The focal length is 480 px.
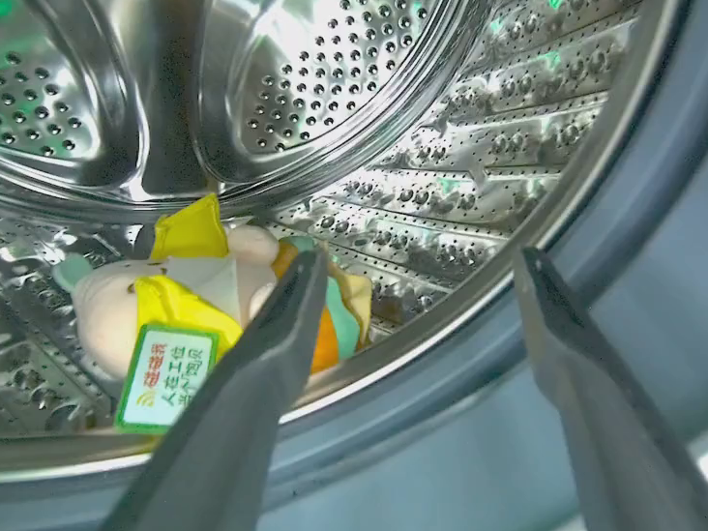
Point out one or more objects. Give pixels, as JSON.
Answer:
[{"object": "plush laundry", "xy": [195, 315]}, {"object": "steel drum", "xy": [302, 44]}]

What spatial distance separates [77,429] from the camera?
0.693 feet

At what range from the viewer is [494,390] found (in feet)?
0.608

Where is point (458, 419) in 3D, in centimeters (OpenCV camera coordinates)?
(4.2, 6.2, 18.8)

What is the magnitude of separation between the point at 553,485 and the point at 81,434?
0.593 feet

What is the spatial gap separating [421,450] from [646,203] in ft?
0.412

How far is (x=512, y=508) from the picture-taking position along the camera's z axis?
0.522 feet

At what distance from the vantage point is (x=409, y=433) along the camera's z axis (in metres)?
0.196

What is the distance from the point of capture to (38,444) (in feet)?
0.646

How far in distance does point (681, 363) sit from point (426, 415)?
101 mm

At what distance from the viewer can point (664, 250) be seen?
0.137 metres

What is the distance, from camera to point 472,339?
0.635ft

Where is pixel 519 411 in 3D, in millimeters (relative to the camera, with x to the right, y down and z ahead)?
(62, 56, 175)

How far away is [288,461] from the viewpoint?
0.206 m
